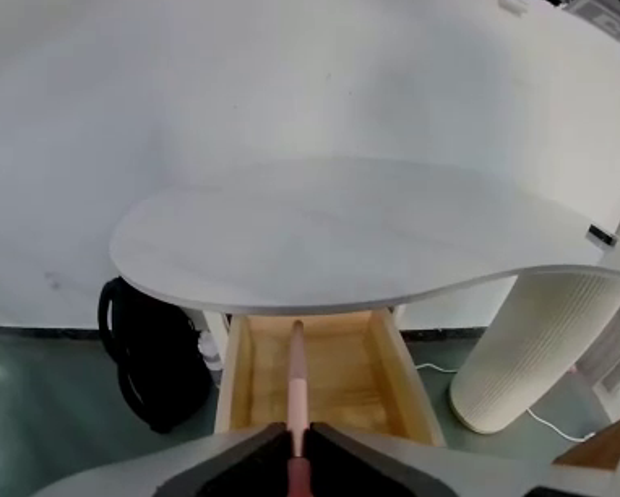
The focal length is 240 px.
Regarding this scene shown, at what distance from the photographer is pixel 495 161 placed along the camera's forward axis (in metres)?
0.673

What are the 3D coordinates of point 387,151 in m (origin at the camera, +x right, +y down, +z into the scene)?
(0.210, -0.270, 0.666)

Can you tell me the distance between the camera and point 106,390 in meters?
0.691

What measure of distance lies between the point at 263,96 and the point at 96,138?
504mm

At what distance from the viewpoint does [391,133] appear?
645 millimetres

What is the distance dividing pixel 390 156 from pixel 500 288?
2.317 ft

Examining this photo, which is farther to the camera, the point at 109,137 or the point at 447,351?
the point at 447,351

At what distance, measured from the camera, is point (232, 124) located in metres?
0.615

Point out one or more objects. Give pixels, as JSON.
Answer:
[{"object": "black bag", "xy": [155, 351]}, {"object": "open wooden drawer", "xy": [349, 377]}, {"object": "white round table", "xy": [336, 228]}, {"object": "slim pink stick", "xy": [296, 377]}]

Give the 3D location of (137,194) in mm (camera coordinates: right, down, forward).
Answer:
(-525, -190, 672)

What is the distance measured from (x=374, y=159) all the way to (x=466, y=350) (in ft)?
2.875

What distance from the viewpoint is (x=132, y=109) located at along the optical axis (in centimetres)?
56.3

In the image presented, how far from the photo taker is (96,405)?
0.631m

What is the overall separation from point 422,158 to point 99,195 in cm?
99.1

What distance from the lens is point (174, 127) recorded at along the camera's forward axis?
1.972ft

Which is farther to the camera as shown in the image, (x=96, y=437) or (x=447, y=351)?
(x=447, y=351)

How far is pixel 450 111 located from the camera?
0.614 metres
